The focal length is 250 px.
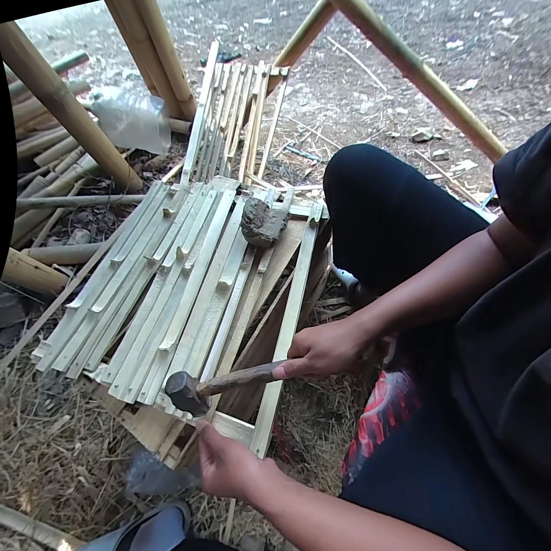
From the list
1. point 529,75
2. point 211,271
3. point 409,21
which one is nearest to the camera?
point 211,271

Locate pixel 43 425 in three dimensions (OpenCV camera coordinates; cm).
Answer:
(-66.9, 43.2, 73.2)

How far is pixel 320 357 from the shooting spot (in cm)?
32.7

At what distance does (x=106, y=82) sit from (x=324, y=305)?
7.193ft

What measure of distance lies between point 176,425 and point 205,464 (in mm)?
91

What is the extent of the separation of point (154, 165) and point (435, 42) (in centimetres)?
185.0

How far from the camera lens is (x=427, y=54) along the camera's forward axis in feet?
4.96

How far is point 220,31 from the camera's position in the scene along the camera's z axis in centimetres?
206.9

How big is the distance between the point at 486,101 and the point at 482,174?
499 mm

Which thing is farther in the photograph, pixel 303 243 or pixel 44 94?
pixel 44 94

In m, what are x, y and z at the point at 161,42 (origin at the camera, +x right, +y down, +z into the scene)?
(-0.446, -0.910, 0.991)

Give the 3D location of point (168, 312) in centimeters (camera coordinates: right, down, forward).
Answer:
(-21.4, 7.4, 51.0)

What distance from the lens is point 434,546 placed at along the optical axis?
0.868 ft

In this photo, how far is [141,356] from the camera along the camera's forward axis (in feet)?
1.54

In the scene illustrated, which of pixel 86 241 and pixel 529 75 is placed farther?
pixel 529 75

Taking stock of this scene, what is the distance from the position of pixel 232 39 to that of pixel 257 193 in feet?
6.67

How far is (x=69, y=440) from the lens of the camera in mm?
702

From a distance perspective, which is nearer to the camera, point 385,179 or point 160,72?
point 385,179

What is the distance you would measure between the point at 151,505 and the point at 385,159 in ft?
3.04

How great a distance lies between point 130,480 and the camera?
539 millimetres

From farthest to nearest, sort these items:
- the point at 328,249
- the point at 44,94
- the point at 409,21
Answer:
1. the point at 409,21
2. the point at 44,94
3. the point at 328,249

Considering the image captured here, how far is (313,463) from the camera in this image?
0.64 metres

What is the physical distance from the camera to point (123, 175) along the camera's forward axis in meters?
1.12
